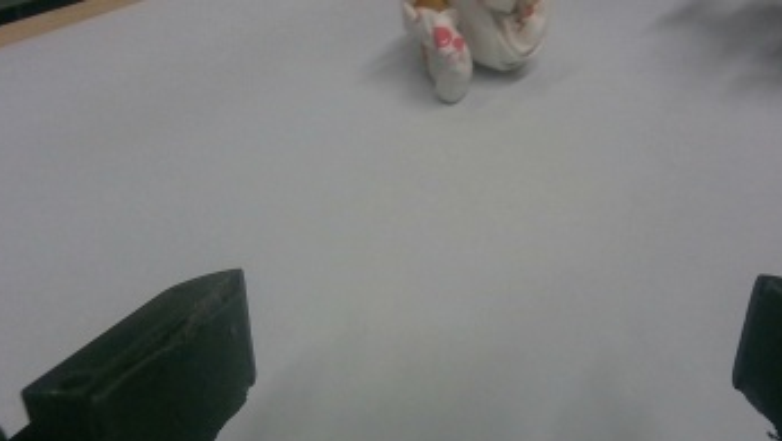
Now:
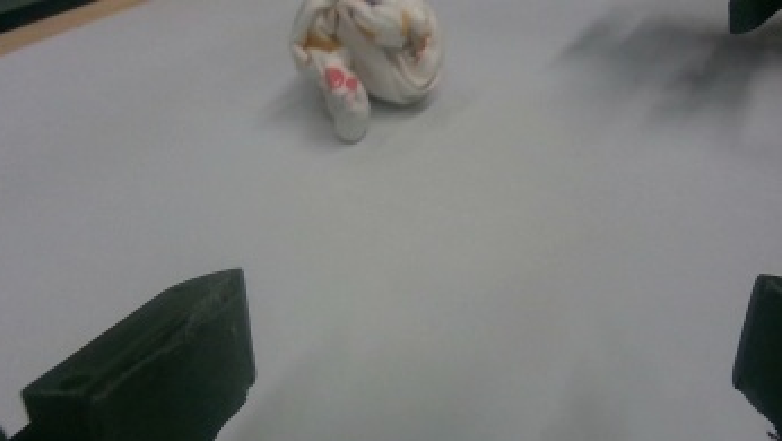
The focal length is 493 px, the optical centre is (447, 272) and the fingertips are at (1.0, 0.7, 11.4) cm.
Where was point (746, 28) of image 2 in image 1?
out of view
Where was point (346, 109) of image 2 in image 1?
[450, 69]
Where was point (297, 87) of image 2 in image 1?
[402, 45]
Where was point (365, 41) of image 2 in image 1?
[474, 3]
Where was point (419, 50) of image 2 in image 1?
[525, 17]
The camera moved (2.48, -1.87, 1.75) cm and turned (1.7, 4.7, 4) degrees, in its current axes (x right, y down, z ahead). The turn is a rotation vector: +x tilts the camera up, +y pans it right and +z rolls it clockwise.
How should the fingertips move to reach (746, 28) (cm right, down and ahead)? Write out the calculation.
In image 1: out of view, so can't triangulate
Depth by eye: about 25.7 cm
Right of the camera: about 15.8 cm
Down from the camera: about -12.9 cm
From the fingertips = (right, down, depth) - fingertips = (15.8, -12.9, 25.7) - (1.0, 0.7, 11.4) = (14.8, -13.6, 14.3) cm
Is that point where the fingertips would close? no
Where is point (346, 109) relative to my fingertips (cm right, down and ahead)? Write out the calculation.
In image 1: (450, 69)
Lens distortion: small
Corrected for the turn = (450, 69) rotated by (-1.7, -4.7, -4) degrees = (396, 87)
Parallax in x = 396 - 346 = 50 px
Pixels from centre = 396 - 447 = -51 px
Depth = (focal length * move right - pixels from centre * move ahead) / parallax = (493 * 2.48 - (-51) * 1.75) / 50 = (1222.64 - (-89.25)) / 50 = 1311.89 / 50 = 26.2 cm
Right of the camera = (x - centre x) * depth / focal length = (346 - 447) * 26.2 / 493 = -5.4 cm
Down from the camera = (y - centre y) * depth / focal length = (109 - 272) * 26.2 / 493 = -8.7 cm
From the fingertips = (right, down, depth) - fingertips = (-5.4, -8.7, 26.2) - (1.0, 0.7, 11.4) = (-6.4, -9.4, 14.8) cm
Is that point where the fingertips would close? no
